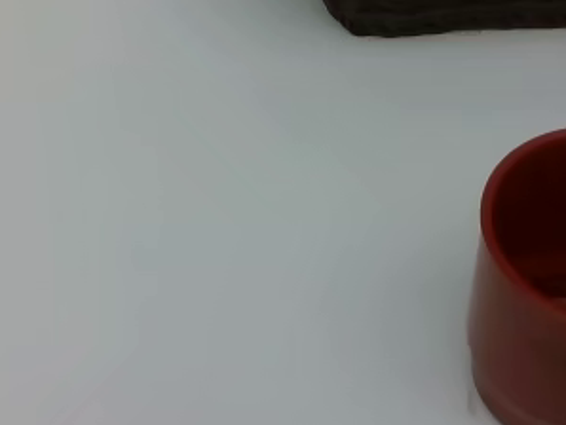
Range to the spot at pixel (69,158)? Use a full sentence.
The camera sees the spot at pixel (69,158) at a depth of 50.6 centimetres.
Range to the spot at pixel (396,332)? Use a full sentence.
The camera sees the spot at pixel (396,332) at a depth of 45.3 centimetres.
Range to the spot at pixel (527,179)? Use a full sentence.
The camera sees the spot at pixel (527,179) at a depth of 39.9 centimetres.
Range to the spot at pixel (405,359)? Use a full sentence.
The camera sees the spot at pixel (405,359) at a depth of 44.5 centimetres.
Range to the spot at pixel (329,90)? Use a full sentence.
The camera sees the spot at pixel (329,90) at a depth of 53.7 centimetres.
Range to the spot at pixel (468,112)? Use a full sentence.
The camera sees the spot at pixel (468,112) at a depth of 53.1 centimetres.
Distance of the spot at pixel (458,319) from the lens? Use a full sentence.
The z-distance from the camera to the spot at pixel (458,319) is 45.7 centimetres.
